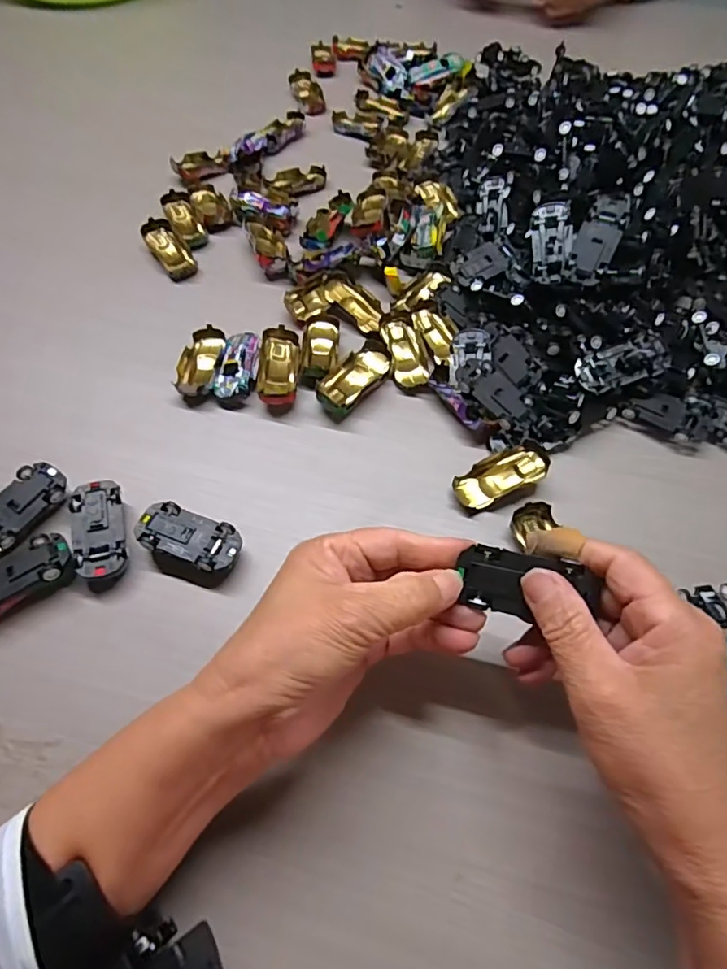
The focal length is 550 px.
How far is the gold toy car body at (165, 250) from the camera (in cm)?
49.3
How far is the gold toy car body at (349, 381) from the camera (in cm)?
41.2
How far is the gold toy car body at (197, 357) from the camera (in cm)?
42.2
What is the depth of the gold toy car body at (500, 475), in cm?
36.9
